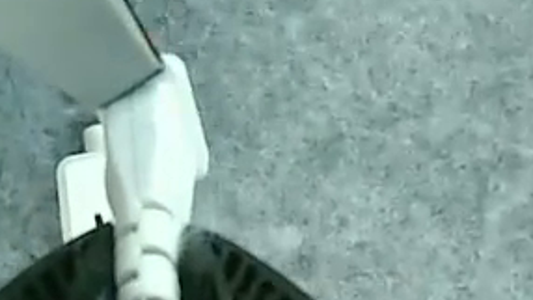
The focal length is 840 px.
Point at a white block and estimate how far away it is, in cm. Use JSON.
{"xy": [81, 192], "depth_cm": 19.2}
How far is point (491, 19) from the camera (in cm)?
23.2
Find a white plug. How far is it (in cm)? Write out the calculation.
Location: (155, 136)
Opposite edges: (108, 196), (194, 188)
Size in the image = √((194 − 108)² + (196 − 188)²) = 86 px
True size ≈ 1.3 cm
Depth = focal length × true size ÷ size in the image = 840 × 1.3 ÷ 86 = 12.7 cm
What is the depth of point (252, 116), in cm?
21.9
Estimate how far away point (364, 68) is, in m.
0.225
